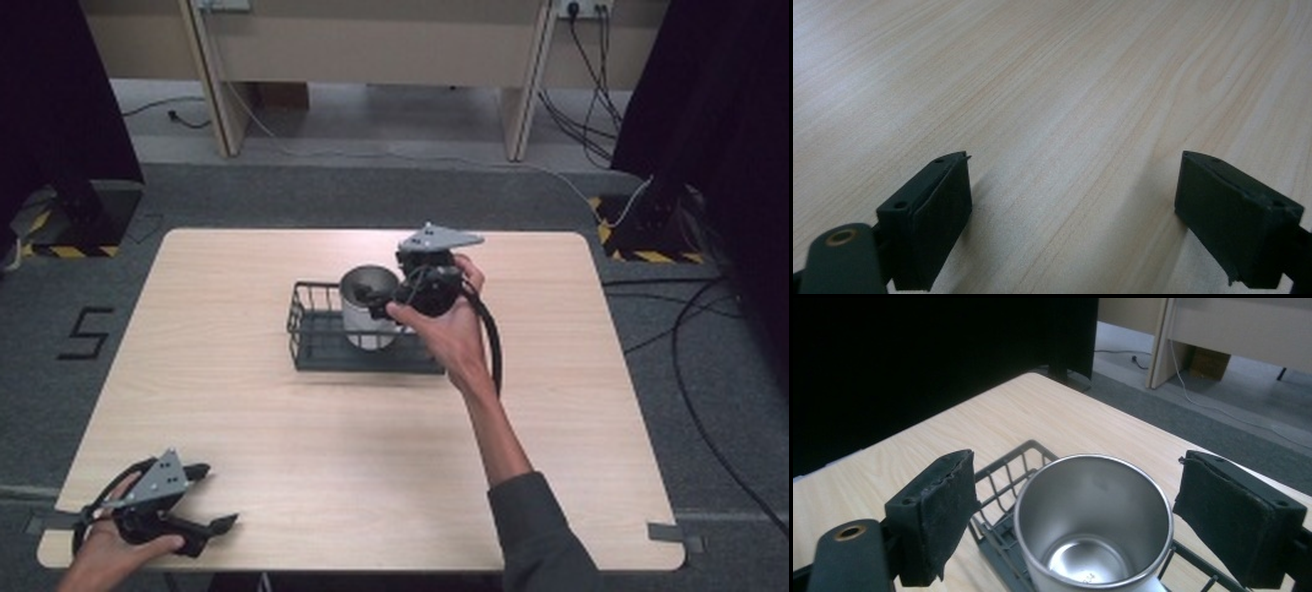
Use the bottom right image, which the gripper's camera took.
farther from camera (the point at <1116, 449> vs the cup at <1093, 518>) - the point at <1116, 449>
the point at <1236, 324> camera range - 1207 millimetres
depth to the point at <1267, 521> - 63 millimetres
the point at <1162, 393> compared to the point at <1231, 449>, nearer - the point at <1231, 449>
the point at <925, 557> z distance from camera - 65 millimetres
